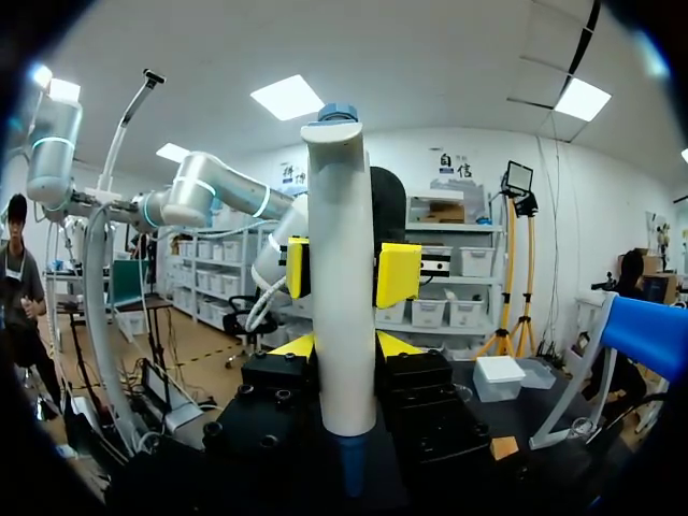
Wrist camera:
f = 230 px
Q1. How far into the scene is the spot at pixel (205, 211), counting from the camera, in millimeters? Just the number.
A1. 467

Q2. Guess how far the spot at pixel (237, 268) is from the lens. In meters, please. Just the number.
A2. 2.726

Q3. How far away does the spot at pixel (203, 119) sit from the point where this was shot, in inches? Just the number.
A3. 81.8

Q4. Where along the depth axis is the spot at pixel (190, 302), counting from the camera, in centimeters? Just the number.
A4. 285.3

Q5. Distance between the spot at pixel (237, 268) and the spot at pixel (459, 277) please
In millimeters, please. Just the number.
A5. 2579

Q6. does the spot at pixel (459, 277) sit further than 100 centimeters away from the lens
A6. Yes.

